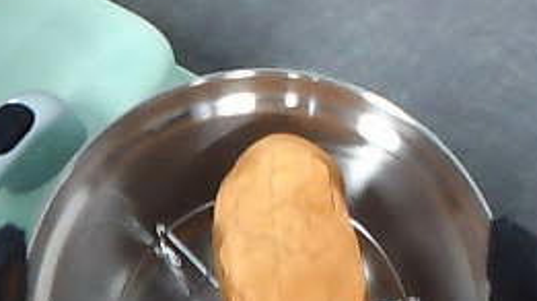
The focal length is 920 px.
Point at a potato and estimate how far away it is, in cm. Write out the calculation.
Pixel: (291, 269)
Endpoints: (218, 286), (365, 257)
Size in pixels = √((365 - 218)² + (286 - 257)²) = 150 px
Real size ≈ 4.8 cm
Distance = focal length · real size / size in pixels = 920 · 4.8 / 150 = 29.4 cm
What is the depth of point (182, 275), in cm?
33.5
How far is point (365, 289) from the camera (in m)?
0.29
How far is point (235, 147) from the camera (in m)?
0.34
